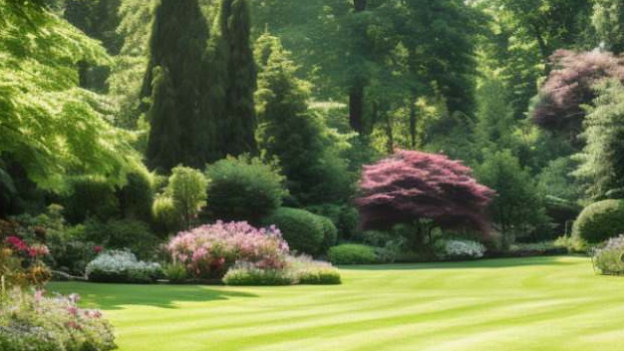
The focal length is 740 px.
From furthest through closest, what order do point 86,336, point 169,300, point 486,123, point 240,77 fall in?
1. point 486,123
2. point 240,77
3. point 169,300
4. point 86,336

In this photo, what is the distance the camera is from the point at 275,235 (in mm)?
19614

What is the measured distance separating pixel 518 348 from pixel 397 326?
2.04 meters

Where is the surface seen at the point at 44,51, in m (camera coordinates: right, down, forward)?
(-4.95, -2.29, 14.10)

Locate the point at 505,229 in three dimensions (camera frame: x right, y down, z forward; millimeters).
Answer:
(8139, 2279, 30620)

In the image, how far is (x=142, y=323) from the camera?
9.85 m

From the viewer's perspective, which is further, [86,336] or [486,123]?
[486,123]

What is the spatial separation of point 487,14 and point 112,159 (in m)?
37.7

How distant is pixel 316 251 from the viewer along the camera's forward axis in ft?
81.3

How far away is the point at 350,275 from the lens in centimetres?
1942

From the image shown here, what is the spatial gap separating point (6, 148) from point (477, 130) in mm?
32186

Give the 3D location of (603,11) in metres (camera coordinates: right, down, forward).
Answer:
(13.95, -7.85, 34.92)

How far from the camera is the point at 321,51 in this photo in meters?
40.5

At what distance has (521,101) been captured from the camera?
45.9m

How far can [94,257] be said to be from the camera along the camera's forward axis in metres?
17.7

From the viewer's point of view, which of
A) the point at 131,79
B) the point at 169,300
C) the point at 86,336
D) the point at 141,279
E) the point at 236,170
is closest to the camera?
the point at 86,336

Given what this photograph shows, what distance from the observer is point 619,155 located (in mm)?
24789

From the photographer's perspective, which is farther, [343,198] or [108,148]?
[343,198]

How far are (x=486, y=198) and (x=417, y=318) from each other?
1672 centimetres

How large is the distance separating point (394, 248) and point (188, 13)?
11580 mm

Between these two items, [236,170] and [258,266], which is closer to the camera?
[258,266]

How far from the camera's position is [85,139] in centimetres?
1313

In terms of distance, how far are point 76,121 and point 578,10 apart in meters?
38.0
